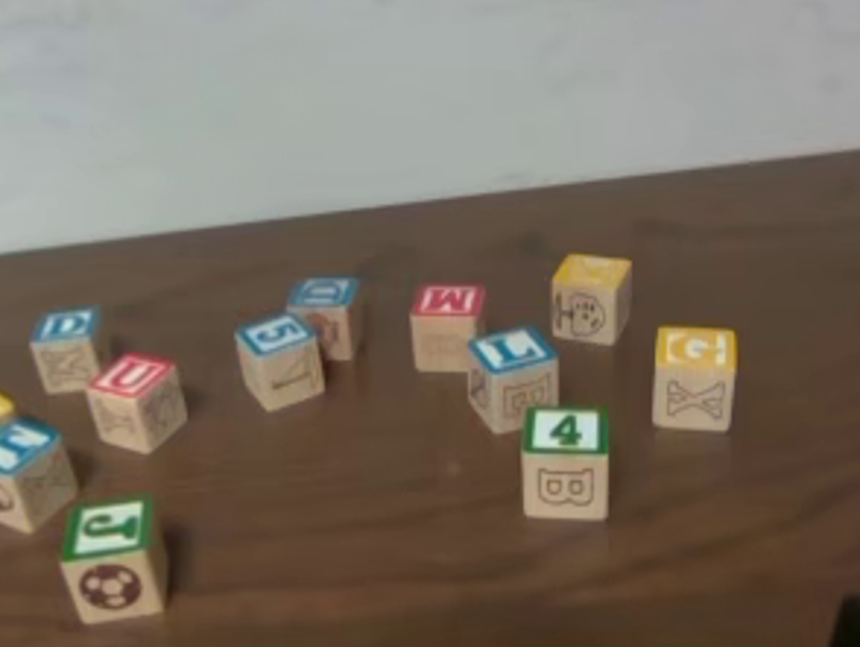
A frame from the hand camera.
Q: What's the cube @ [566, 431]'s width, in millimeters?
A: It measures about 30 mm.
